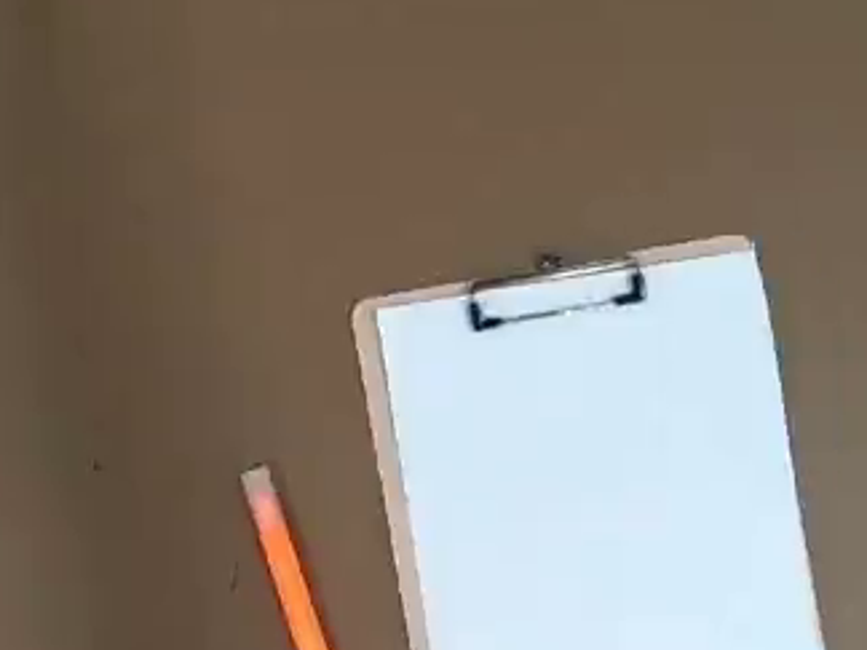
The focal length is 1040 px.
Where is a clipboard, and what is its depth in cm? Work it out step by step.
Pixel: (600, 547)
Edge pixels: (400, 577), (802, 511)
Size in the image = sqrt((802 - 400)^2 + (577 - 511)^2) = 407 px
True size: about 22.4 cm
Depth = focal length * true size / size in the image = 1040 * 22.4 / 407 = 57.2 cm
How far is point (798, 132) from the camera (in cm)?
57.3
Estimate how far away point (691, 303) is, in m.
0.57
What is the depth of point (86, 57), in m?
0.59
